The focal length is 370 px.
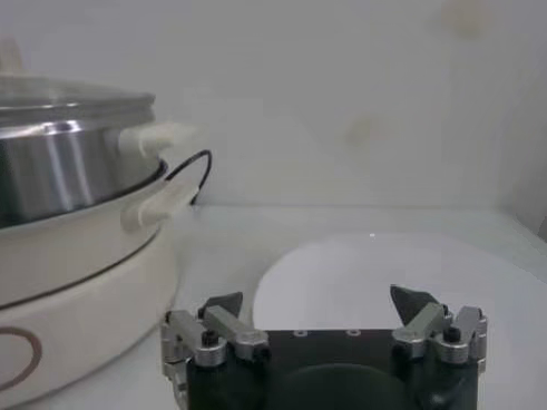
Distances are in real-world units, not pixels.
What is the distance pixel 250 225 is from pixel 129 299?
0.978 ft

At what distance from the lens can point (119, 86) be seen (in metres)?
0.665

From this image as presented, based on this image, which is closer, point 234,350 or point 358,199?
point 234,350

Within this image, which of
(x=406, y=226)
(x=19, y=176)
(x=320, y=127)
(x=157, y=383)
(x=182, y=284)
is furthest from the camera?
(x=320, y=127)

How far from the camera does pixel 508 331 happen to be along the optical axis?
0.342 m

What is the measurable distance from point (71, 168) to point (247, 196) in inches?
17.35

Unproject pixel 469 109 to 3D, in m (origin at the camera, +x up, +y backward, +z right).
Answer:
(0.162, -0.602, 0.334)

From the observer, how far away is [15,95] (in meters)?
0.266

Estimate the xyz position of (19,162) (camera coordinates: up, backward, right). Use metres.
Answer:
(0.027, -0.247, -0.162)

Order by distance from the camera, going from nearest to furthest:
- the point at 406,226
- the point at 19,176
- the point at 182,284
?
the point at 19,176, the point at 182,284, the point at 406,226

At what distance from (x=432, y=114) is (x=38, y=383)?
2.059 ft

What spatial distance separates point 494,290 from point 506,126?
0.342 metres

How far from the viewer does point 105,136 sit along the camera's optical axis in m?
0.293

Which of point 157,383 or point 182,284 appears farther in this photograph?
point 182,284

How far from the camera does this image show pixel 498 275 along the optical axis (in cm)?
41.6

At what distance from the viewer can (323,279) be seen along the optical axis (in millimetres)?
439

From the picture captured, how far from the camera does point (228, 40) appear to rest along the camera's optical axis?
61.6 cm

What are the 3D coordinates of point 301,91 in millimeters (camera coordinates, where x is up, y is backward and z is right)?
(192, -628, 49)

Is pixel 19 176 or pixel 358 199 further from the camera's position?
pixel 358 199

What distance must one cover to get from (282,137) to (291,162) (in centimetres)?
4.7

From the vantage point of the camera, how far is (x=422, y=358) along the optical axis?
0.141 metres

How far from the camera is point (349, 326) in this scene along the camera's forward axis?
1.185ft

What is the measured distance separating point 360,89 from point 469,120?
0.197 m
